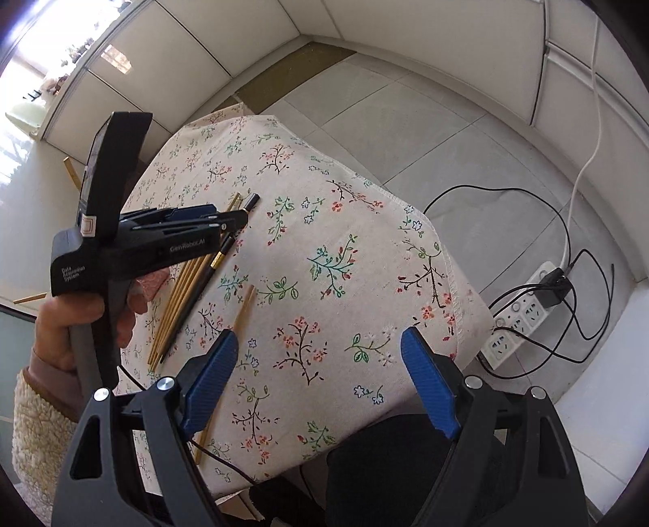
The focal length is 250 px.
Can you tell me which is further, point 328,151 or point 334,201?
point 328,151

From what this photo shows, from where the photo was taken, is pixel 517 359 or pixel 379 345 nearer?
pixel 379 345

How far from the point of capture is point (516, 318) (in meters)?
0.313

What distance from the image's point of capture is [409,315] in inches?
6.86

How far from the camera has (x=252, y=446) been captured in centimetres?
19.2

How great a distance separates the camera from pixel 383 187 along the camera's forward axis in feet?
1.675

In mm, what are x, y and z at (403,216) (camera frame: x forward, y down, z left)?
(222, -48, -77)

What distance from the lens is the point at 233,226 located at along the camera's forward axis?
22.2 cm

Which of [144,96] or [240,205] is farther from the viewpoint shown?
[144,96]

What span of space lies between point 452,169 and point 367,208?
36.9 centimetres

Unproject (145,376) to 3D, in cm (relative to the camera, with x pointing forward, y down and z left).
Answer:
(28.5, 16.5, 26.5)

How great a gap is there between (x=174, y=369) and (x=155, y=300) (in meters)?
0.115

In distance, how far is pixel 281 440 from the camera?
0.603ft

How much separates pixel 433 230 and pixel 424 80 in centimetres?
67.5

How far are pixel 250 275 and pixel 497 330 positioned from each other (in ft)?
1.245

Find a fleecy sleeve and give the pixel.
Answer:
[37,430]

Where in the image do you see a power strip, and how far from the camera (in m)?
(523, 320), 0.306 m

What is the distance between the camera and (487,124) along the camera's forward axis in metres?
0.437

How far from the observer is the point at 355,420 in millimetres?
167
